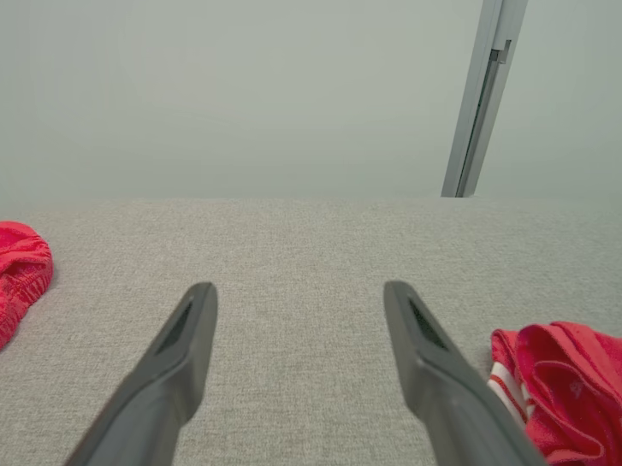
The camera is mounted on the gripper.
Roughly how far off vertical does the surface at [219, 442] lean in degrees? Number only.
90
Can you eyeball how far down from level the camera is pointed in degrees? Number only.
30
